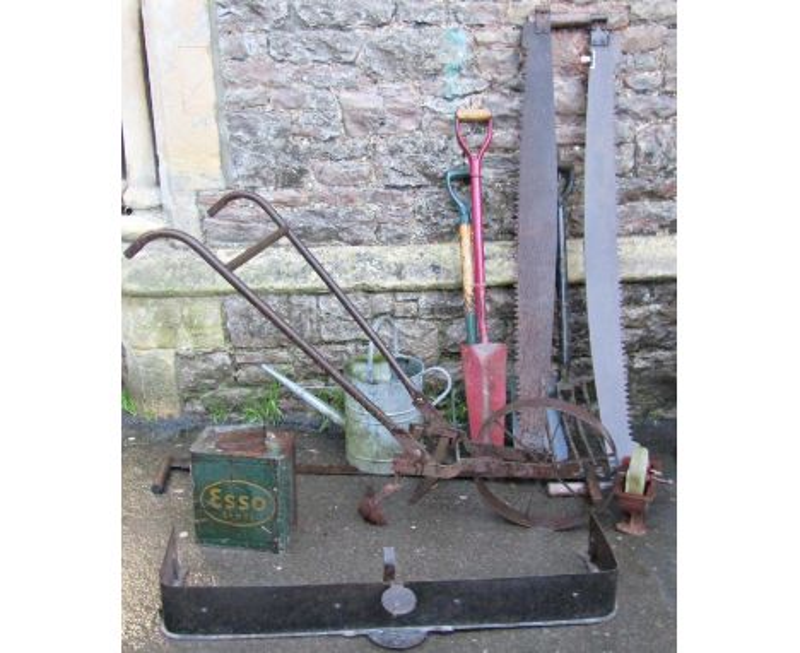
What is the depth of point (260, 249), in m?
3.11
